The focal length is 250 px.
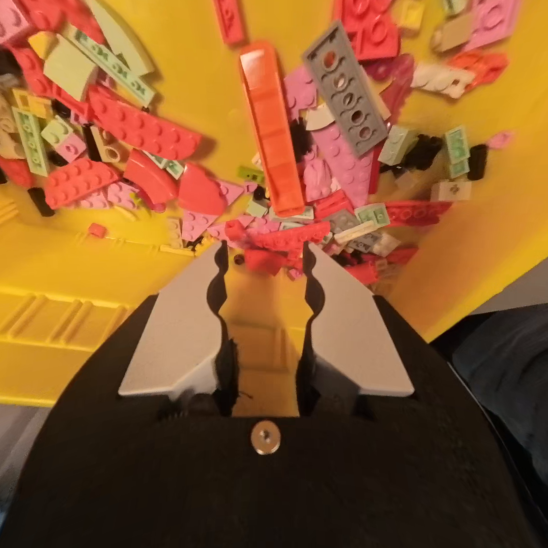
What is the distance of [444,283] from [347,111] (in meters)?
0.113

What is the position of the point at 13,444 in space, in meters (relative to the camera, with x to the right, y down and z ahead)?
(-1.678, 1.095, 1.578)

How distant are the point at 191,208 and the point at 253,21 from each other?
0.273 feet

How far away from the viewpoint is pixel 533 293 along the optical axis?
209mm

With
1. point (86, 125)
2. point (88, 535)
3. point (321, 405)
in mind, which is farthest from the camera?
point (86, 125)

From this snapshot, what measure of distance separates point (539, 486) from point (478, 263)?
0.440 metres

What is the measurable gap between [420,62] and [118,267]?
0.612ft

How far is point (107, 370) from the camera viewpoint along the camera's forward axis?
66mm

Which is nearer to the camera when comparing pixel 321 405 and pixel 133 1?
pixel 321 405

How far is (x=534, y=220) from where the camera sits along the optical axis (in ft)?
0.360

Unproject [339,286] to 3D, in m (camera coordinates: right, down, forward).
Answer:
(0.026, 0.005, 0.099)

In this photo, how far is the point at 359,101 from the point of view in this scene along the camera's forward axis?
0.103m

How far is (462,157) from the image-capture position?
0.401 ft

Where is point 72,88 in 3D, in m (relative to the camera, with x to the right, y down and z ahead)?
(-0.083, -0.077, 0.099)

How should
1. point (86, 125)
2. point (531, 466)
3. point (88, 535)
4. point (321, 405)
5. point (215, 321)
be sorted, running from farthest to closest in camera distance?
point (531, 466) > point (86, 125) > point (215, 321) > point (321, 405) > point (88, 535)

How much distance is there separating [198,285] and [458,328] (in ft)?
1.375

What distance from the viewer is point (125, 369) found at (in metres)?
0.067

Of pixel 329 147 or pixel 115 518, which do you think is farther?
pixel 329 147

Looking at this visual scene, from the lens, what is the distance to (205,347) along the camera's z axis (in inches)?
2.87

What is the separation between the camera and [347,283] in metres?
0.101

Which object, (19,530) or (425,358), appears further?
(425,358)

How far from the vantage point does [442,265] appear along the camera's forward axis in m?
0.153

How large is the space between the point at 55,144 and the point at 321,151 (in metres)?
0.133
